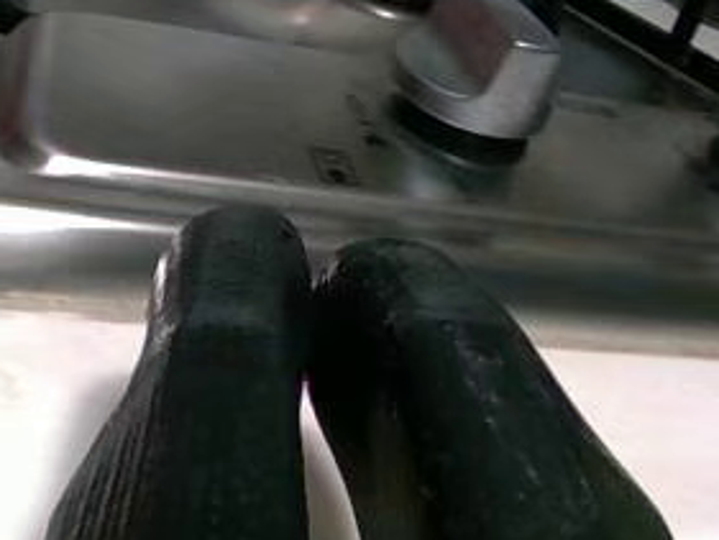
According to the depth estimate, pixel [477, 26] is 191 millimetres from the camera.
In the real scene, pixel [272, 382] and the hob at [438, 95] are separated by 124 millimetres, point to point.
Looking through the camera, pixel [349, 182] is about 176 millimetres away.
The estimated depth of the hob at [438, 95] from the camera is 189 millimetres.
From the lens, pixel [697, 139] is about 245 millimetres away.
